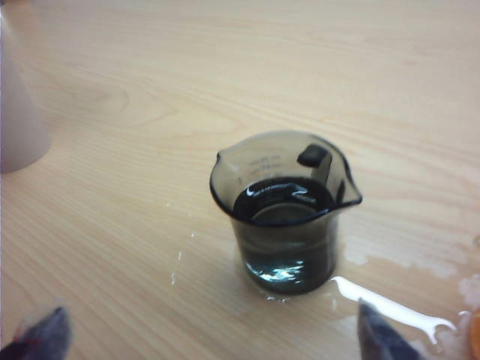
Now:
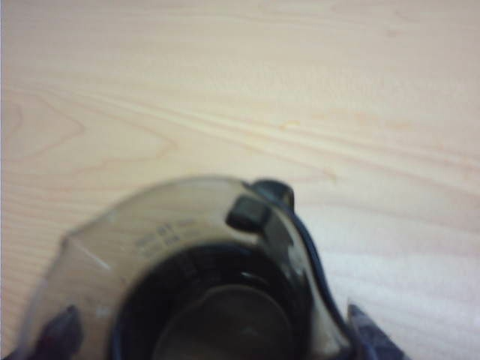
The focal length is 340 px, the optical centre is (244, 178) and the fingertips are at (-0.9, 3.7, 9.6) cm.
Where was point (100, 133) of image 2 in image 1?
[189, 114]
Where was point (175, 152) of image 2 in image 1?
[244, 130]
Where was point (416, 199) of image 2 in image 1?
[406, 170]
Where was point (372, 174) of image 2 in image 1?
[379, 153]
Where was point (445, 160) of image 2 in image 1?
[430, 149]
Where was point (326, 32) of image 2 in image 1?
[359, 57]
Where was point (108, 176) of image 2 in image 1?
[197, 142]
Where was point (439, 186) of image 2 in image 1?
[423, 163]
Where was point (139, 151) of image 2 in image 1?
[218, 128]
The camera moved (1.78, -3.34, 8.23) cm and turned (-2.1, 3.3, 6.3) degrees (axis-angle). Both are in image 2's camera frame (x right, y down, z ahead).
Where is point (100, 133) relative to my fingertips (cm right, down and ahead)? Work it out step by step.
Match in image 1: (189, 114)
Lens distortion: small
Corrected for the turn = (189, 114) rotated by (2.1, -3.3, -6.3) degrees = (161, 108)
Shift in x = 161 - 100 = 61 px
Pixels from centre = 161 - 244 = -83 px
Depth = (focal length * move right - pixels from centre * move ahead) / shift = (340 * 1.78 - (-83) * 8.23) / 61 = (605.2 - (-683.09)) / 61 = 1288.29 / 61 = 21.1 cm
Right of the camera = (x - centre x) * depth / focal length = (100 - 244) * 21.1 / 340 = -8.9 cm
Down from the camera = (y - centre y) * depth / focal length = (133 - 178) * 21.1 / 340 = -2.8 cm
Offset = (right, down, depth) - fingertips = (-8.9, -2.8, 21.1) - (-0.9, 3.7, 9.6) = (-8.0, -6.5, 11.5) cm
Is that point where the fingertips would close? no
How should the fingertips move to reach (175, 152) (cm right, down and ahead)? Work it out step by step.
Match in image 1: (244, 130)
Lens distortion: small
Corrected for the turn = (244, 130) rotated by (2.1, -3.3, -6.3) degrees = (218, 118)
Shift in x = 218 - 175 = 43 px
Pixels from centre = 218 - 244 = -26 px
Depth = (focal length * move right - pixels from centre * move ahead) / shift = (340 * 1.78 - (-26) * 8.23) / 43 = (605.2 - (-213.98)) / 43 = 819.18 / 43 = 19.1 cm
Right of the camera = (x - centre x) * depth / focal length = (175 - 244) * 19.1 / 340 = -3.9 cm
Down from the camera = (y - centre y) * depth / focal length = (152 - 178) * 19.1 / 340 = -1.5 cm
Offset = (right, down, depth) - fingertips = (-3.9, -1.5, 19.1) - (-0.9, 3.7, 9.6) = (-3.0, -5.2, 9.5) cm
Is that point where the fingertips would close? no
